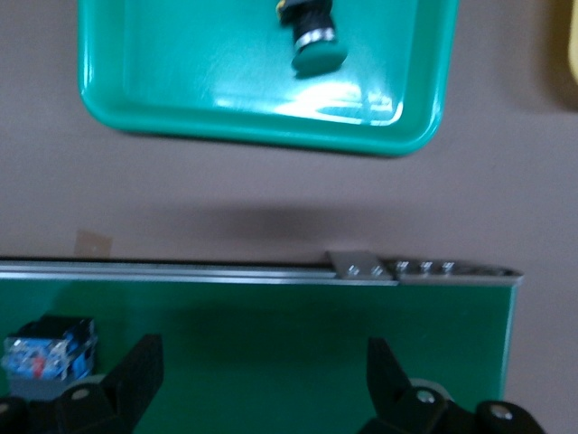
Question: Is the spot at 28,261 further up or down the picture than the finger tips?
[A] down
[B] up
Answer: [B]

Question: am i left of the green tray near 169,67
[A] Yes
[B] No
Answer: [B]

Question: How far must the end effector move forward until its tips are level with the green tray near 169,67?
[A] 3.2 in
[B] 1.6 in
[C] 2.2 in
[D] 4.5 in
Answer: [D]

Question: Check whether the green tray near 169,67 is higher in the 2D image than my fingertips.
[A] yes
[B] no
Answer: [A]

